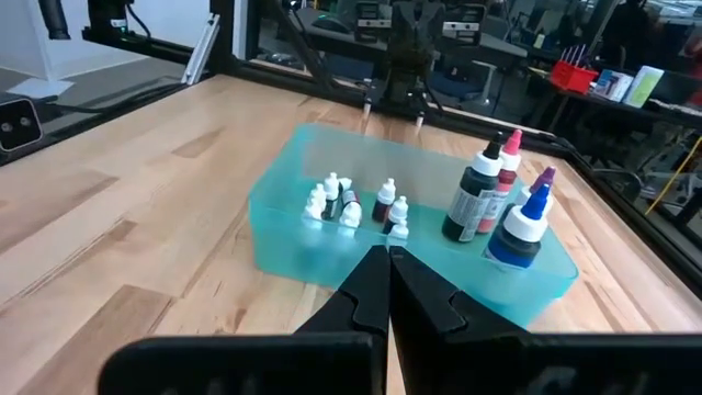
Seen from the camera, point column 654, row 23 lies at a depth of 2596 mm.
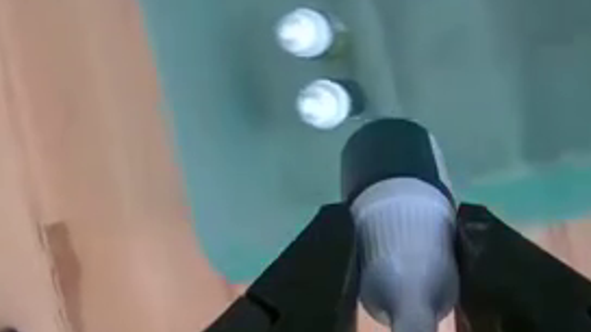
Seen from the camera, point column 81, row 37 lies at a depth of 323 mm.
